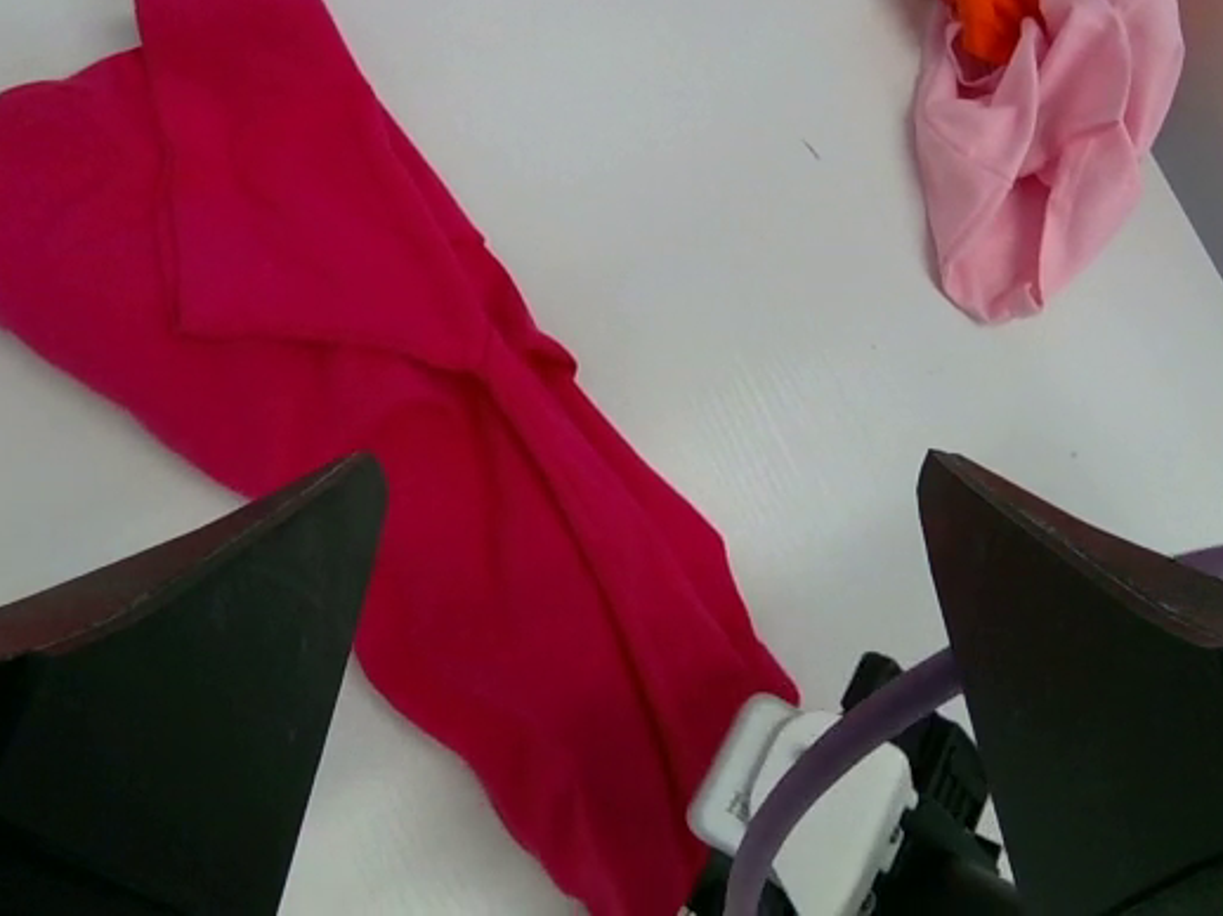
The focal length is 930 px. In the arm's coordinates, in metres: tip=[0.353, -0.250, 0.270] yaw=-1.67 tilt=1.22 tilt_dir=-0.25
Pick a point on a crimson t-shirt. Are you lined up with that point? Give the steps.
Crimson t-shirt: pixel (326, 376)
Where the gripper would land if lowered straight down: (420, 579)
Offset right in the picture ~ -0.043 m
Offset up in the picture ~ 0.075 m
Picture right, in the arm's axes = (cos(yaw), sin(yaw)) = (cos(-1.67), sin(-1.67)) = (-0.099, -0.995)
Picture up, in the arm's axes = (-sin(yaw), cos(yaw)) = (0.995, -0.099)
Move = offset right * picture right + offset up * picture up = -0.043 * (-0.099, -0.995) + 0.075 * (0.995, -0.099) = (0.079, 0.035) m
Target = tip + move = (0.353, -0.250) + (0.079, 0.035) = (0.432, -0.215) m
Distance to move = sqrt(0.079**2 + 0.035**2) = 0.086 m
Lined up (within 0.02 m)? 0.086 >= 0.02, so no
